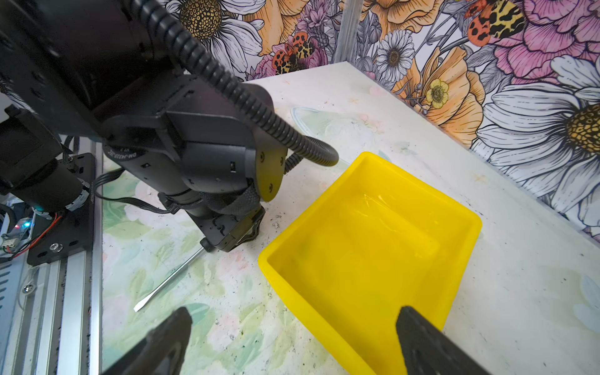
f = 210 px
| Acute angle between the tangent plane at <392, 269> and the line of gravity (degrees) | 89 deg |
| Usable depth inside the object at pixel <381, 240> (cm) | 7 cm |
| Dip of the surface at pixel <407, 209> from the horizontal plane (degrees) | 89 deg |
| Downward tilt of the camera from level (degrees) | 50 deg |
